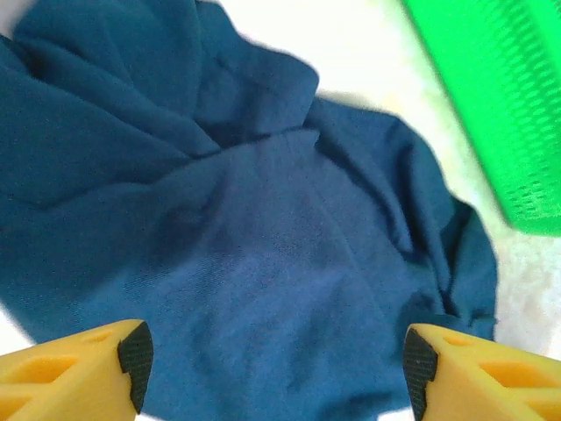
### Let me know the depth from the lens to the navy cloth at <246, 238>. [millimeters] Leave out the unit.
164

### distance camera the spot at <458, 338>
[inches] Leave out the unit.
3.2

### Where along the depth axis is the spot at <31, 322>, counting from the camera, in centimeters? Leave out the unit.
12.8

